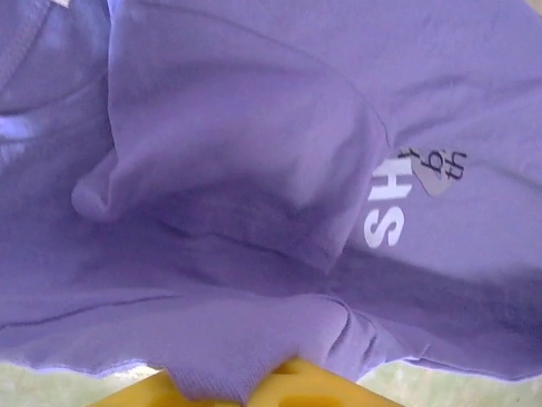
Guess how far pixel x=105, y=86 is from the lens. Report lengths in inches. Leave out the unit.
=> 7.6
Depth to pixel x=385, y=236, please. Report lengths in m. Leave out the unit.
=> 0.297
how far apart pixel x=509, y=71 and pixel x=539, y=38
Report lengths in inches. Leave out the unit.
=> 1.3
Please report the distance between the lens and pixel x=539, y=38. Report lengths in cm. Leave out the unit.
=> 30.3
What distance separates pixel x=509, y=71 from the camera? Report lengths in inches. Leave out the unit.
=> 11.8
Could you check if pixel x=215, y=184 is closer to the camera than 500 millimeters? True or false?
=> True.
